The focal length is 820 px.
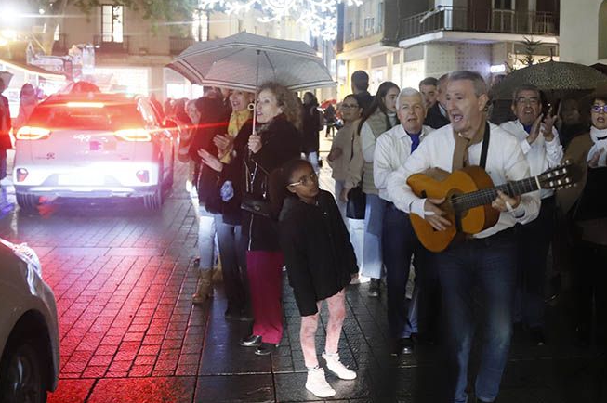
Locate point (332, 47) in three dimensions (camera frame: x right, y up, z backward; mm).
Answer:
(2275, 12052, -64329)

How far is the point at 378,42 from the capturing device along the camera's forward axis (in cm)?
3850

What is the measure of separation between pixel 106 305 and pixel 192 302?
0.76 metres

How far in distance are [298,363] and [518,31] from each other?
1119 inches

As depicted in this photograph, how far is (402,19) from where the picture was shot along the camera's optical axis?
36.0 meters

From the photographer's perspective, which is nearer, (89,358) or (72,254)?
(89,358)

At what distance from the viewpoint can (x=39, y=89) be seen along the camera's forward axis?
86.6 feet

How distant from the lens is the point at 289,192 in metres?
5.45

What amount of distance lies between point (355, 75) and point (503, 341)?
5.08 m

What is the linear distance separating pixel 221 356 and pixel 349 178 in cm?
258

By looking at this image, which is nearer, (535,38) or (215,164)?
(215,164)

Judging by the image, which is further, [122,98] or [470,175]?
[122,98]

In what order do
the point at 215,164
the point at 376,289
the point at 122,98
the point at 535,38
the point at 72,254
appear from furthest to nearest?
the point at 535,38
the point at 122,98
the point at 72,254
the point at 376,289
the point at 215,164

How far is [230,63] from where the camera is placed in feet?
26.7

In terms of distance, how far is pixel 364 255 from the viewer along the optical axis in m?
8.53

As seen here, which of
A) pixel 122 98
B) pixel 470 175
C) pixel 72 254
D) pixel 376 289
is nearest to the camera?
pixel 470 175

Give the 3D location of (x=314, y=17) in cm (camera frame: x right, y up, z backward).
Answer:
(44, 704, -3137)

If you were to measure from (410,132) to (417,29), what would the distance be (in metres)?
30.1

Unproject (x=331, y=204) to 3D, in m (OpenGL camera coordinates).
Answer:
(0.19, -0.02, -5.50)

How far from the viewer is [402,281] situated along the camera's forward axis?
648 centimetres

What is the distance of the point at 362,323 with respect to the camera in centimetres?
713

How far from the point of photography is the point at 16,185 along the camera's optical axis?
1264cm

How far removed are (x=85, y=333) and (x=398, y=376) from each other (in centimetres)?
261
